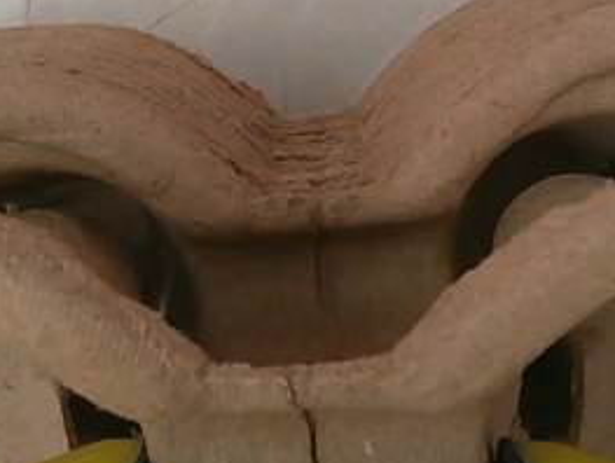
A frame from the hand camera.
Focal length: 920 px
1. Tell me how far into the scene the spot at pixel 125,167 sits, measured from the camera. Roughly is fine. Don't use digits.
Nine centimetres.
2. Work out how far the spot at pixel 592,436 is from the camera's viewpoint. Roughly is fine. Don't use digits.
Ten centimetres.
3. How far does the camera sit from the spot at pixel 387,361? Roughly is fine. Don't use digits.
Eight centimetres.
4. The spot at pixel 141,363 — depth? Roughly is fine. Don't use digits.
Eight centimetres.
5. Work out how far the spot at pixel 489,396 is from the camera's viewpoint. Roughly is fine. Don't use digits.
Eight centimetres.
6. Find the distance between the spot at pixel 489,396 and the spot at pixel 141,363. Roughly is fine. Don't use digits.
Three centimetres.
